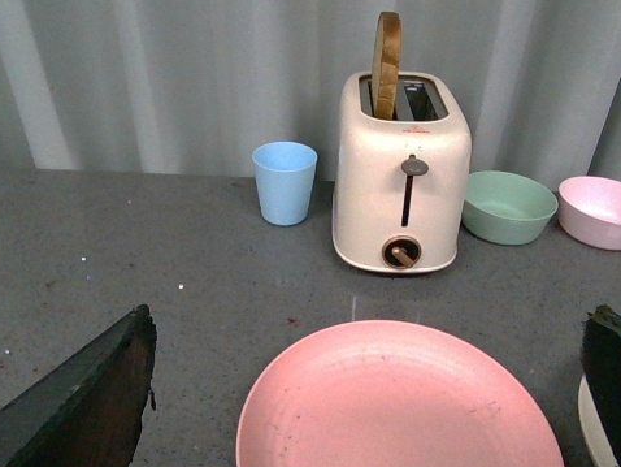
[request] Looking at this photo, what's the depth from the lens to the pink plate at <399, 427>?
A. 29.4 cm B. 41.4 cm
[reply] B.
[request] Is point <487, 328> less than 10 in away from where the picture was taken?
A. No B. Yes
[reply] A.
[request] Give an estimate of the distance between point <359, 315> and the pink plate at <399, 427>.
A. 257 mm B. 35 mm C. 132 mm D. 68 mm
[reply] C.
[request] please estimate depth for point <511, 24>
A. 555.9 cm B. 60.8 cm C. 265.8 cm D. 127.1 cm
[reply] B.
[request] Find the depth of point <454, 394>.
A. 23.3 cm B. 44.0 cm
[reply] B.
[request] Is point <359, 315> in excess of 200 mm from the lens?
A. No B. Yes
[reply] B.
